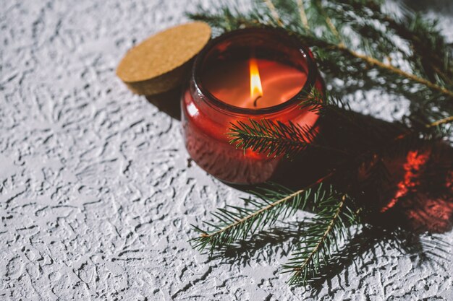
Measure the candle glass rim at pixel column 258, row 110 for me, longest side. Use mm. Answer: That's around 73 mm.
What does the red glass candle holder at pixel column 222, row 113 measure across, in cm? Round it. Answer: It's about 8 cm across.
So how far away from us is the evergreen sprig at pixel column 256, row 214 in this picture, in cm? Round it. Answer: Approximately 44 cm.
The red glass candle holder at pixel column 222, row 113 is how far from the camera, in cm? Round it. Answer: It's about 42 cm away.
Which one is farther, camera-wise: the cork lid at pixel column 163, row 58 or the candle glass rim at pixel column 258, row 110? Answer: The cork lid, by depth.
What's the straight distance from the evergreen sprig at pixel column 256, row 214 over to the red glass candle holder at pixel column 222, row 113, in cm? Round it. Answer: Best guess: 7 cm.
